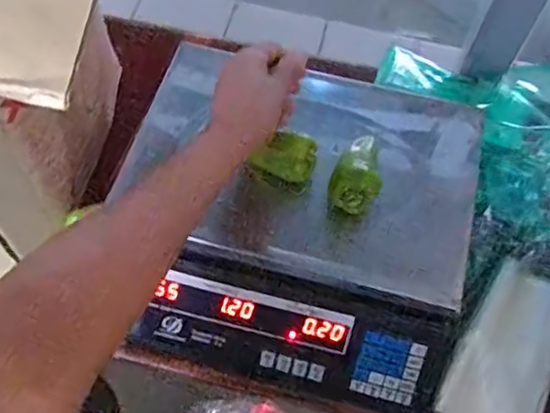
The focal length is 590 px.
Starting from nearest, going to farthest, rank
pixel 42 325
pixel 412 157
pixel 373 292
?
pixel 42 325, pixel 373 292, pixel 412 157

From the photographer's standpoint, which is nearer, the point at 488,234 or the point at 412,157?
the point at 412,157

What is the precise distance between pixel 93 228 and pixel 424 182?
1.174 feet

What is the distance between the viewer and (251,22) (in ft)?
4.25

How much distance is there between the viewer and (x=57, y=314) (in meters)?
0.30

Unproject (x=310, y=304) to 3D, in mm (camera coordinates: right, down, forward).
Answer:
(33, 91, 554)

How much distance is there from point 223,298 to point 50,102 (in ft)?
0.89

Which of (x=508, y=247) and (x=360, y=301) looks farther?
(x=508, y=247)

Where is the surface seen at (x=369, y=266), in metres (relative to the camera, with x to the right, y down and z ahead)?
(0.086, 0.055, 0.542)

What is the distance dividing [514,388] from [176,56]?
1.623 feet

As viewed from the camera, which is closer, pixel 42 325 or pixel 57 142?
pixel 42 325

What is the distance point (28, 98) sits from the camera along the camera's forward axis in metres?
0.36

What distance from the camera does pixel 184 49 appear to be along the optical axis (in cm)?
65.8

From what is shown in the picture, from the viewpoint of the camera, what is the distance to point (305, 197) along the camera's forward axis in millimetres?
560

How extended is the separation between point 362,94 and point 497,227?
21.6 cm

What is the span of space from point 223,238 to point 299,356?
134mm

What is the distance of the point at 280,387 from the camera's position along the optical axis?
0.57m

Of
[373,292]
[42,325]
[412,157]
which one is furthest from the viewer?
[412,157]

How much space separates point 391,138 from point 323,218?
0.12 metres

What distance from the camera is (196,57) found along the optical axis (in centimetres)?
66.5

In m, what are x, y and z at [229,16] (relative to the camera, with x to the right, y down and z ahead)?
(-0.101, -0.420, 1.293)

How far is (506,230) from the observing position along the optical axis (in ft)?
2.15

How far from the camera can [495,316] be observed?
622 mm
